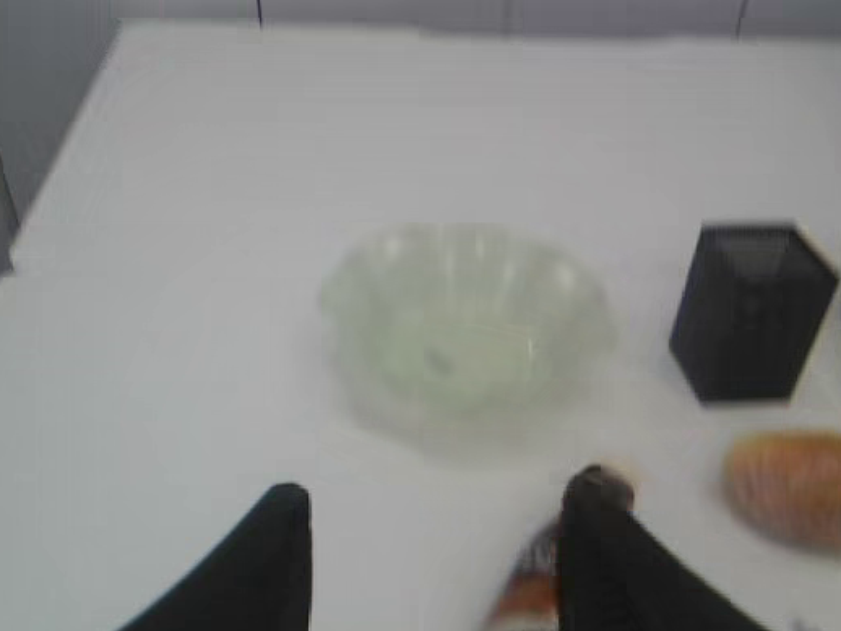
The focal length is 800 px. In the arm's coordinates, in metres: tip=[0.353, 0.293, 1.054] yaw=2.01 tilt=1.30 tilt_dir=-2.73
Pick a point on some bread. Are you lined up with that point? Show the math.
Bread: at (828, 492)
Where the gripper would land, going straight down: below the image
Gap right in the image ≈ 0.265 m
Gap up in the image ≈ 0.250 m
Image right, in the arm's axes = (cos(yaw), sin(yaw)) = (cos(2.01), sin(2.01)) = (-0.425, 0.905)
Image up, in the arm's axes = (-sin(yaw), cos(yaw)) = (-0.905, -0.425)
Move = gap right · image right + gap up · image up = 0.265 · (-0.425, 0.905) + 0.250 · (-0.905, -0.425) = (-0.339, 0.134) m
New position = tip + move = (0.353, 0.293) + (-0.339, 0.134) = (0.014, 0.427) m
Distance to move = √((-0.339)² + 0.134²) = 0.365 m
Lined up (within 0.02 m)? 0.365 ≥ 0.02, so no
